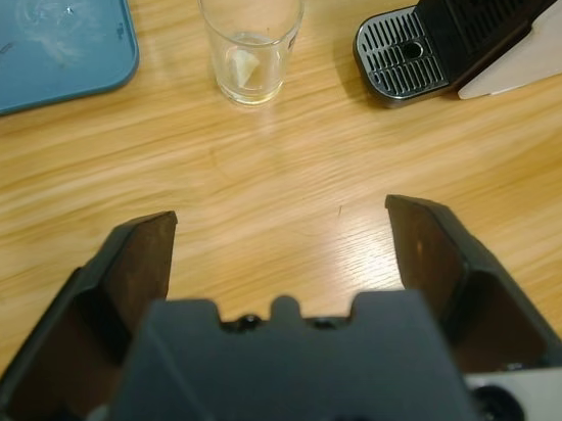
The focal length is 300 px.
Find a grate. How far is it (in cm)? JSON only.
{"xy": [393, 46], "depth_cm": 27.9}
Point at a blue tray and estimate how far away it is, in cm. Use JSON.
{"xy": [35, 37], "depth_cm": 26.6}
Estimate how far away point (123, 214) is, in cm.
26.4
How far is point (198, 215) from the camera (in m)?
0.27
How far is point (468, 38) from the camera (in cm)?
24.8
